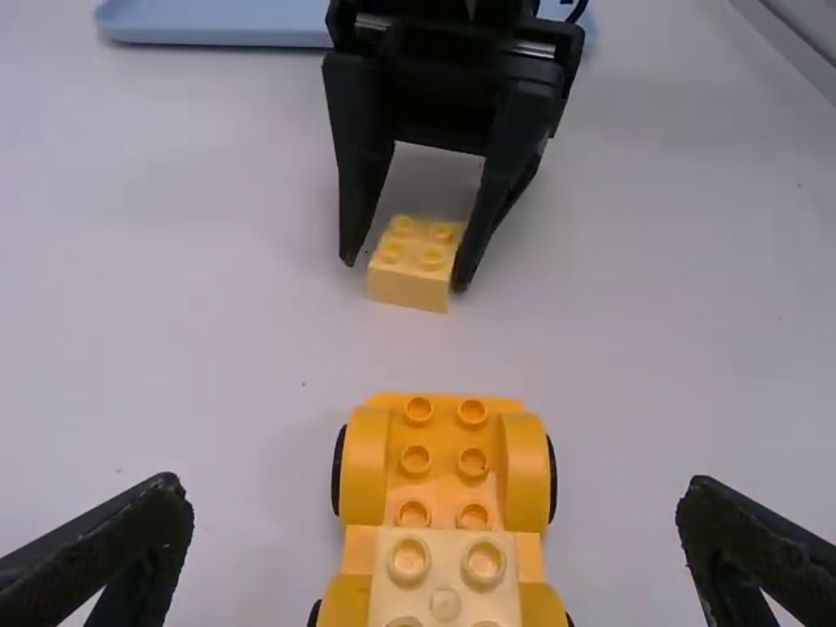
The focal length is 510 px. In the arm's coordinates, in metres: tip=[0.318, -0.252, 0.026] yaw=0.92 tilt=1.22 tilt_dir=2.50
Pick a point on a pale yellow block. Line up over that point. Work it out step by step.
Pale yellow block: at (447, 581)
Spot straight below the gripper: (436, 552)
Error right in the picture: about 0.002 m
Error up in the picture: about -0.006 m
Picture right, in the arm's axes = (cos(yaw), sin(yaw)) = (cos(0.92), sin(0.92)) = (0.606, 0.796)
Picture up, in the arm's axes = (-sin(yaw), cos(yaw)) = (-0.796, 0.606)
Move = error right * picture right + error up * picture up = 0.002 * (0.606, 0.796) + (-0.006) * (-0.796, 0.606) = (0.006, -0.002) m
Goal = tip + move = (0.318, -0.252) + (0.006, -0.002) = (0.324, -0.254) m
Length of the move = sqrt(0.006^2 + (-0.002)^2) = 0.006 m
Lined up already (within 0.02 m)? 0.006 < 0.02, so yes
